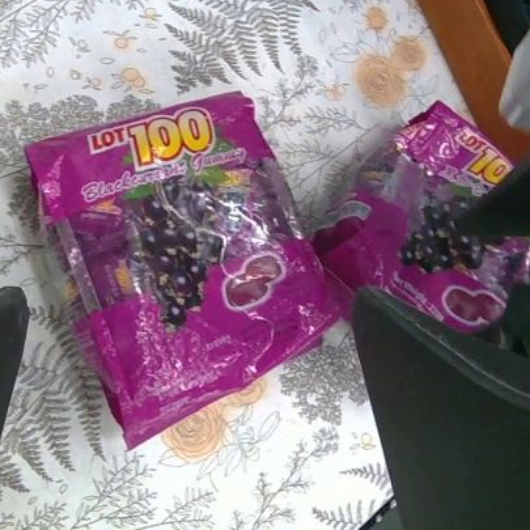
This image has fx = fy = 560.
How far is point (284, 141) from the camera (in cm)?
39.9
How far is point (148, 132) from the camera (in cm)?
30.1
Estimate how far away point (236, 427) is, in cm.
34.1
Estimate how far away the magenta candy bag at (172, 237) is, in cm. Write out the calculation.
True span ~ 15.4 cm
Endpoints: (123, 122), (237, 391)
Span in pixels = sqrt((237 - 123)**2 + (391 - 122)**2) = 292 px
Depth = focal length * true span / span in pixels = 560 * 15.4 / 292 = 29.5 cm
